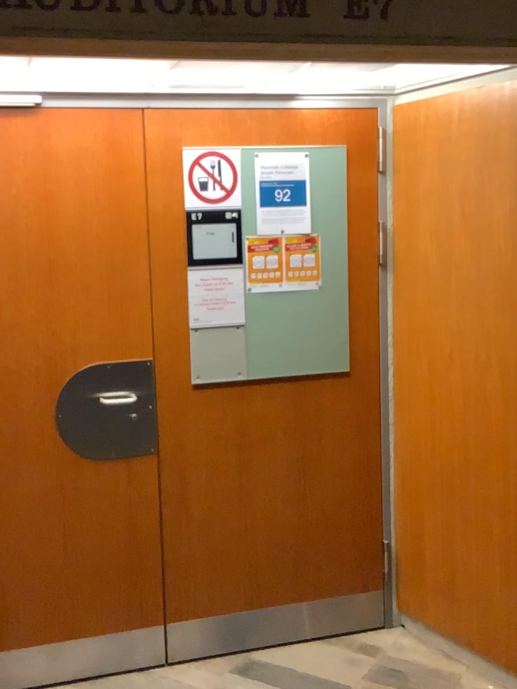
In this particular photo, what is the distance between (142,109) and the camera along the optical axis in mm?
2953

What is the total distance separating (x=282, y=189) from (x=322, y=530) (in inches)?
52.5

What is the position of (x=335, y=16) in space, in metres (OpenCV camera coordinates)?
(0.20, -0.85, 2.21)

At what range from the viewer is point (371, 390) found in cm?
341

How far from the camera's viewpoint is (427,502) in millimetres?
3326

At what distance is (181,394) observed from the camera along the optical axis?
10.3 feet

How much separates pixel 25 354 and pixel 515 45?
183cm

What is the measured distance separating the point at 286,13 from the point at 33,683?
2417 millimetres

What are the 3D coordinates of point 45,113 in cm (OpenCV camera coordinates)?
(-72, -78, 286)

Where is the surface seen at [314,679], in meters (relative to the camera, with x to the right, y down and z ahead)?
(0.20, 1.19, 3.11)

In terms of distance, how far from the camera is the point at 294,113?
10.3 ft

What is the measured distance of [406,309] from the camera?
3.32 meters

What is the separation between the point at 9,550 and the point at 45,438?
0.42 m

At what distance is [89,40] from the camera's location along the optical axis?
2.06 meters

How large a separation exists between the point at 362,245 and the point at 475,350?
0.60 metres

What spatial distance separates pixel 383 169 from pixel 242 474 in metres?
1.28

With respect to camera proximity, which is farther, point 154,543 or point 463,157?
point 154,543

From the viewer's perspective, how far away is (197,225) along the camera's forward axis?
3084 mm

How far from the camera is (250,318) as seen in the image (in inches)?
126
